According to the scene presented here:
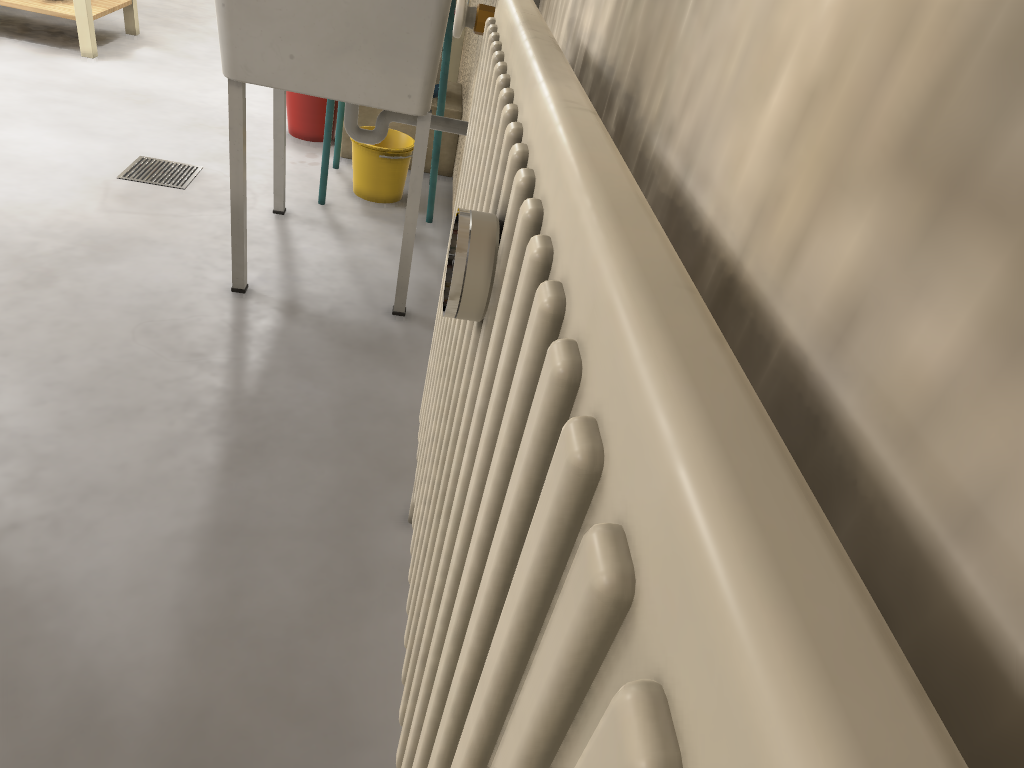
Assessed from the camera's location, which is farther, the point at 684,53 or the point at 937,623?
the point at 684,53

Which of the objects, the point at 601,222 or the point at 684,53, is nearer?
the point at 601,222

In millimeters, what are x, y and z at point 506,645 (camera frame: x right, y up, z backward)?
(-2, -88, -233)

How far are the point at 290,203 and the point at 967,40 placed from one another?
89.99 inches

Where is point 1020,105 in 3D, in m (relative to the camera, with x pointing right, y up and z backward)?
(0.125, 0.069, -0.170)

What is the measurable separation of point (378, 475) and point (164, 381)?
20.11 inches

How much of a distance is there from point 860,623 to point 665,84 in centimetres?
38.7

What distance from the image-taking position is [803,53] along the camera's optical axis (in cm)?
27.2

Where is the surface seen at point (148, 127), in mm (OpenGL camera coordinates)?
(-1323, 933, -2510)

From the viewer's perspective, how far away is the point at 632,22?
515 millimetres

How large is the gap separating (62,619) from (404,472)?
0.604m

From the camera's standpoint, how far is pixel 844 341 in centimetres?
22.5

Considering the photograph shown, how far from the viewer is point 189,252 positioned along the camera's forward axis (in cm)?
188.2

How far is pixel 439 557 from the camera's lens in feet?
1.660

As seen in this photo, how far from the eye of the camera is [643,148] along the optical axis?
452 millimetres

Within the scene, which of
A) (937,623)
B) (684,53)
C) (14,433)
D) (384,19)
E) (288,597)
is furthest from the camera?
(384,19)

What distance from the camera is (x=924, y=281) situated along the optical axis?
0.194 metres

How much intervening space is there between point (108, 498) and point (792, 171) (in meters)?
1.252

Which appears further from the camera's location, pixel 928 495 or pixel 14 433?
pixel 14 433

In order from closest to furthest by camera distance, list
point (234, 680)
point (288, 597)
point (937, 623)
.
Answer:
point (937, 623), point (234, 680), point (288, 597)

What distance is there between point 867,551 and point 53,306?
180.4cm

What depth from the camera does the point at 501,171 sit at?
0.419 meters

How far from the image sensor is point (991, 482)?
16.4 cm
